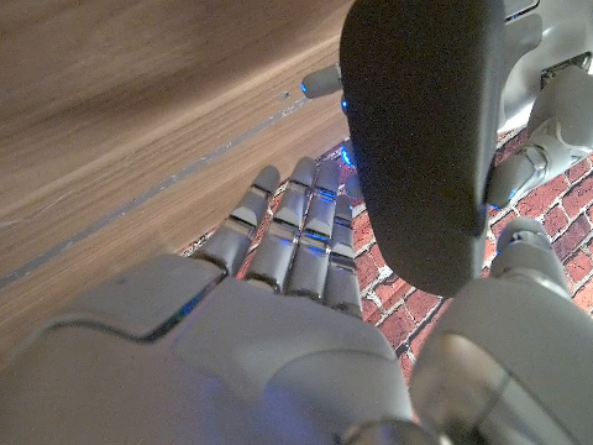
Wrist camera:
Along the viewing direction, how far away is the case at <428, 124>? Roughly 10.7 cm.
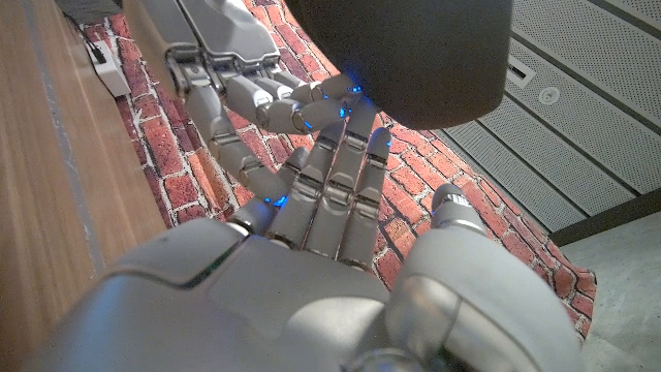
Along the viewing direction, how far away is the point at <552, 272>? Roughly 60.3 cm.
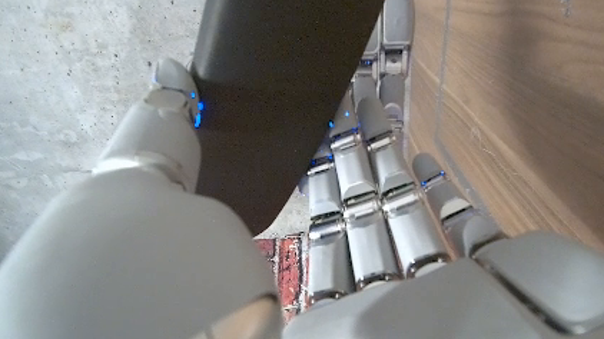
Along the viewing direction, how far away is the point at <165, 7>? Roughly 70.5 cm.
